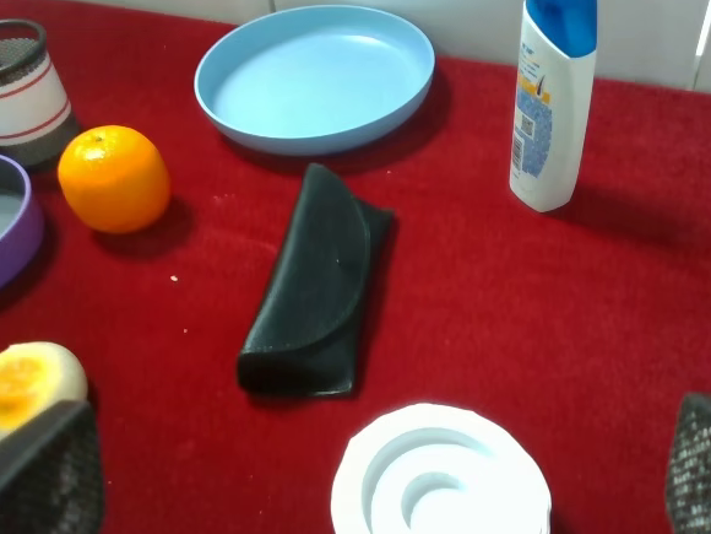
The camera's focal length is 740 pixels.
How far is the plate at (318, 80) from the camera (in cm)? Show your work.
Actual size ≈ 20.3 cm
Edge pixels: (195, 86), (432, 74)
Size in the image = √((432 − 195)² + (86 − 74)²) = 237 px
Depth = focal length × actual size / size in the image = 740 × 20.3 / 237 = 63.4 cm
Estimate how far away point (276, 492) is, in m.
0.41
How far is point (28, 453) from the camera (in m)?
0.10
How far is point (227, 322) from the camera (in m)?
0.50
